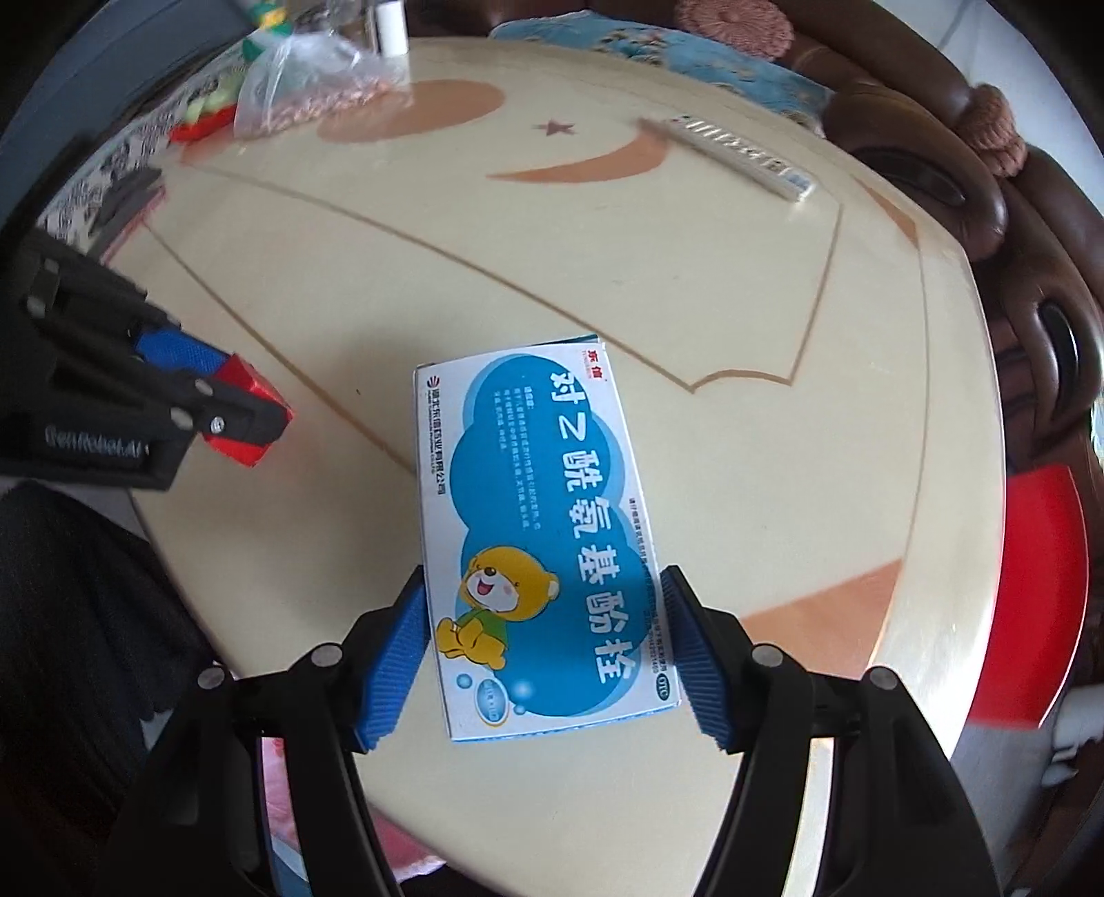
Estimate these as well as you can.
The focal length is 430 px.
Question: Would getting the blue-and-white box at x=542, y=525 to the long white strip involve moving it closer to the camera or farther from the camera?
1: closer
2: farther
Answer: 2

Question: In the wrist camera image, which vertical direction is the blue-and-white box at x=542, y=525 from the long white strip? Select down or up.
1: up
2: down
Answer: 2

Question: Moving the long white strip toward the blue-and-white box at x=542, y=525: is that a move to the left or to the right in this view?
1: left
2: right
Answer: 1

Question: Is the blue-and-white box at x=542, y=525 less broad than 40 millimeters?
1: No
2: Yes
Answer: 1

